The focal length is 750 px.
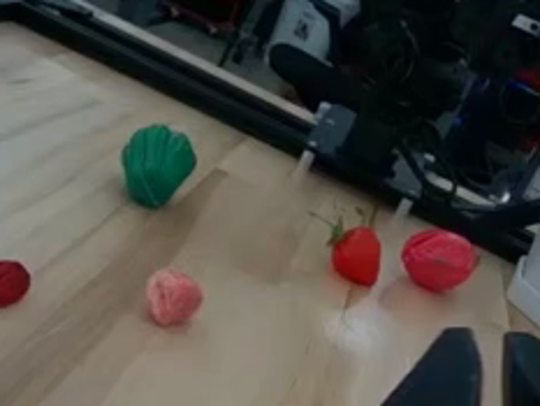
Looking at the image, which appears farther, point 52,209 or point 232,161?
point 232,161

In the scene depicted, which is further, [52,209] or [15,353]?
[52,209]

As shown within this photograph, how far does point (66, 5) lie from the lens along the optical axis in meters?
0.828

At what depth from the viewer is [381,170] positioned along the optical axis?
2.494ft

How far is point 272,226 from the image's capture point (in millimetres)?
600

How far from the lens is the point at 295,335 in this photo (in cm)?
46.8

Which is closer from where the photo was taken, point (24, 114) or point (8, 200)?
point (8, 200)

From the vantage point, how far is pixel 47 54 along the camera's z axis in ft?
2.437

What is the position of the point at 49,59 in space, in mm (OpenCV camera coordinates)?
(-192, -128, 733)

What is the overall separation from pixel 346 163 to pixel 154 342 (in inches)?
15.31

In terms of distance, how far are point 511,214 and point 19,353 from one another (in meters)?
0.530

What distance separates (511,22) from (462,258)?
0.195 meters

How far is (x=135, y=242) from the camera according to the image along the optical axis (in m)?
0.496

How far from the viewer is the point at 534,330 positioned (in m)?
0.620

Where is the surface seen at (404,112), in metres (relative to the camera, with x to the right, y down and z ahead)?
(0.132, -0.088, 0.729)

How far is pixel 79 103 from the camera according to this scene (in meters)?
0.671

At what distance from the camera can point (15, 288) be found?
39.6 centimetres

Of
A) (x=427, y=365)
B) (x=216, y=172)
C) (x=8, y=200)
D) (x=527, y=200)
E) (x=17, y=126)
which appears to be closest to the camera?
(x=427, y=365)

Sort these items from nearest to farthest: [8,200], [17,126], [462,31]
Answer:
[8,200] → [462,31] → [17,126]

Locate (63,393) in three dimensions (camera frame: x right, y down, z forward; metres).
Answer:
(-0.089, 0.085, 0.352)

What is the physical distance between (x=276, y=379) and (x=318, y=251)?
7.25 inches

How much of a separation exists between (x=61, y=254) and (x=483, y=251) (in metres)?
0.445

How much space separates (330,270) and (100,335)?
0.706 ft
